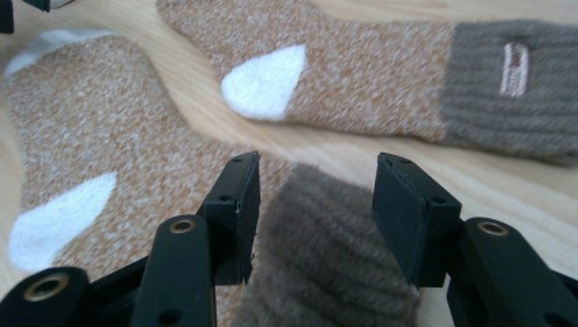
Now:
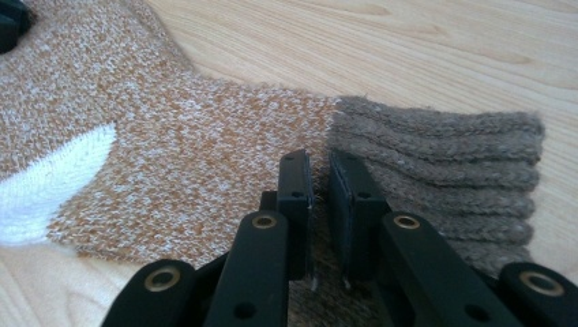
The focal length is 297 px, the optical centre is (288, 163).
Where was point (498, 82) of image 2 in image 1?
hidden
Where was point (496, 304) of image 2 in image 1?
on the gripper
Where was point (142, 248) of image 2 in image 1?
hidden
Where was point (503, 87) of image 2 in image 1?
hidden
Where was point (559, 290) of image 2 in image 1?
on the gripper
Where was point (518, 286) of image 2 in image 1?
on the gripper
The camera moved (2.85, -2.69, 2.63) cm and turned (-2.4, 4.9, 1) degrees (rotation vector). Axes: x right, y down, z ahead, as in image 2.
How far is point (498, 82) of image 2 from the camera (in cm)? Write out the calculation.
In image 1: hidden, so can't triangulate
Depth: about 15.5 cm
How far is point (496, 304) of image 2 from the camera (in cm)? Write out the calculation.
In image 1: it moves with the camera, so can't triangulate
Depth: about 4.7 cm
